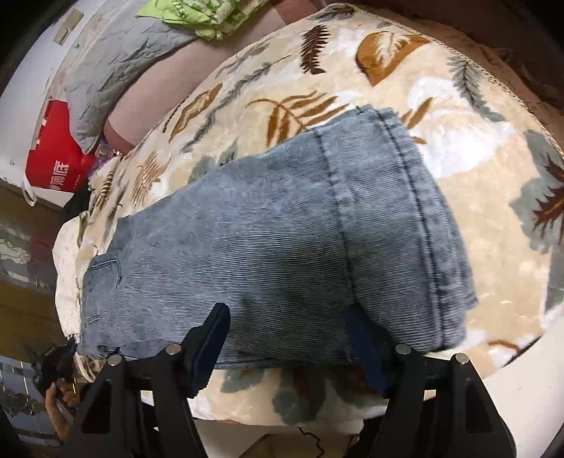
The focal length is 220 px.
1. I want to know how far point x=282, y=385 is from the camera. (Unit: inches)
Point x=282, y=385 sits about 5.5 in away.
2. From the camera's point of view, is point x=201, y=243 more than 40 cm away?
No
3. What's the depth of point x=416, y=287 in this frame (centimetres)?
It's 10.3 cm away.
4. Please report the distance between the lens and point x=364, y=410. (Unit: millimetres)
110 mm or so.
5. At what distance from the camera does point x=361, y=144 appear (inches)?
Roughly 5.5 in.
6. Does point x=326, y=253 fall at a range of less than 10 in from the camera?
Yes
